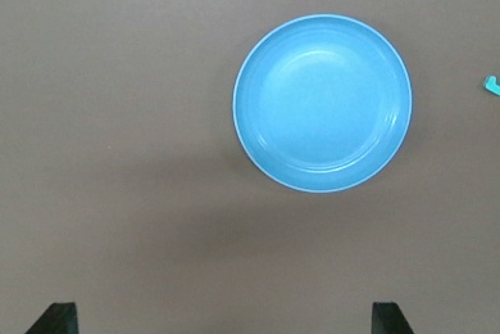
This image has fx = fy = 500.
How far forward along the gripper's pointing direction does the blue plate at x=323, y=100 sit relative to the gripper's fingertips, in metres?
0.406 metres
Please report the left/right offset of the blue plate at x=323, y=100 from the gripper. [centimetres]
Right by 8.4 centimetres
